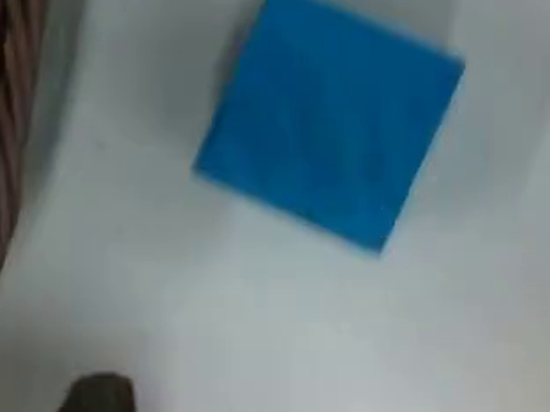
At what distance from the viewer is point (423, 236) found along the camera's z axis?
0.296m

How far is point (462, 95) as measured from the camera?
0.964 feet

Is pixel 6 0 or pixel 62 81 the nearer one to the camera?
pixel 6 0

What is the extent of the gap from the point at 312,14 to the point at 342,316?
0.091 metres

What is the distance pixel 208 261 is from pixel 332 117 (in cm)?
7.0

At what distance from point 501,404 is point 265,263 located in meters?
0.072

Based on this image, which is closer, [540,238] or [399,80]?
[399,80]

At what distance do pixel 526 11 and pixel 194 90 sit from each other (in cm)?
9.1

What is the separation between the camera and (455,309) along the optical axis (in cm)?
29.6

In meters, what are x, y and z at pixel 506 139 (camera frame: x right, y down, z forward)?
(0.062, -0.018, 0.294)

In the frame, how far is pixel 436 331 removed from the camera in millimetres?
297

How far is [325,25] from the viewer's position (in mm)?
246

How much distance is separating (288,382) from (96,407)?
0.200 metres

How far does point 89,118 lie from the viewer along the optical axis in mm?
299

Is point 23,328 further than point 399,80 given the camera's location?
Yes

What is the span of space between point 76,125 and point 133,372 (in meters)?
0.071

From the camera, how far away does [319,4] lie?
9.70 inches

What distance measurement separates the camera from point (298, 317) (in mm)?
298

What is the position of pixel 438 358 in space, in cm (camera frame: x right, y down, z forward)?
(4.3, 4.1, 29.7)

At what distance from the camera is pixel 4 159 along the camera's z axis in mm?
235

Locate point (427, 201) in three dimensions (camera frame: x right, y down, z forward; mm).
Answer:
(41, -1, 295)
